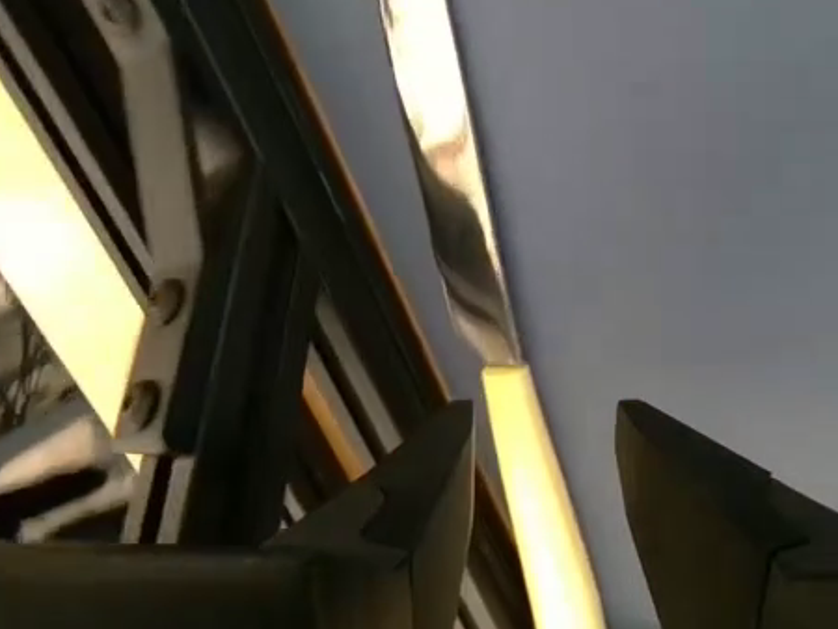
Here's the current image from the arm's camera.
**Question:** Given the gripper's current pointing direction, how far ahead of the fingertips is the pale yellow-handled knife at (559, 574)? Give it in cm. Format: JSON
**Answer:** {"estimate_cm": 2.1}

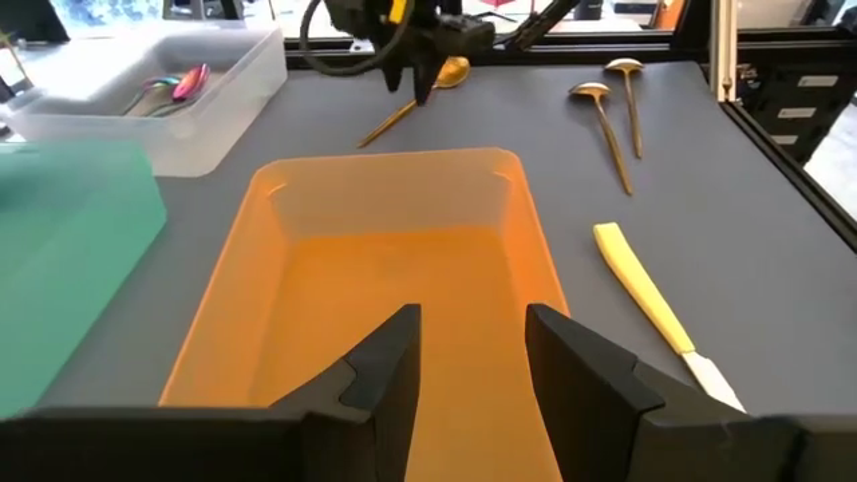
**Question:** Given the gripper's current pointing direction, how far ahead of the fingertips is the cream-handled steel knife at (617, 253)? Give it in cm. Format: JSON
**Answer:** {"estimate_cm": 19.5}

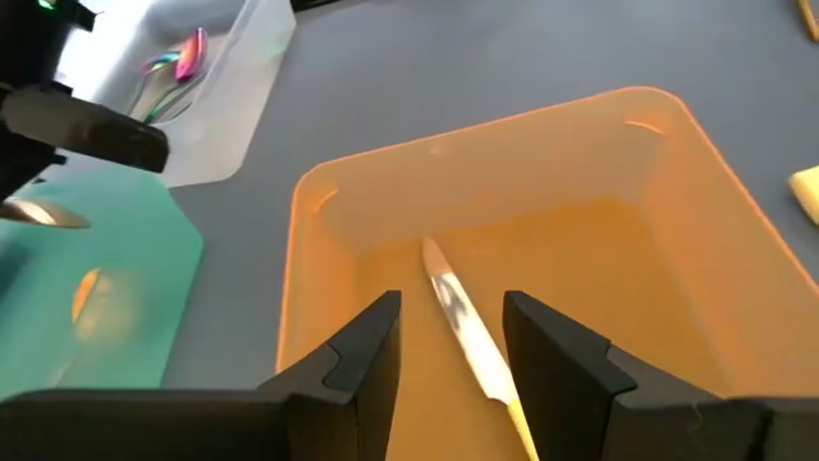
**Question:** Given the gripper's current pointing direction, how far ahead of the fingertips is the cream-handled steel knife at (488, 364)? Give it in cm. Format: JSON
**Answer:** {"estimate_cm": 7.0}

